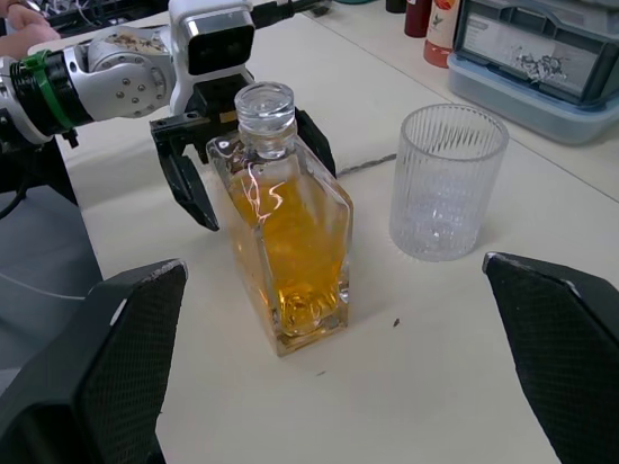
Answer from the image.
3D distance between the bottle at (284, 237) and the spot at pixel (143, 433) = 153 mm
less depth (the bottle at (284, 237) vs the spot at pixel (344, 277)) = The bottle at (284, 237)
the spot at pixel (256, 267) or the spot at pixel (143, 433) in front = The spot at pixel (143, 433)
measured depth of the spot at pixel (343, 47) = 588 mm
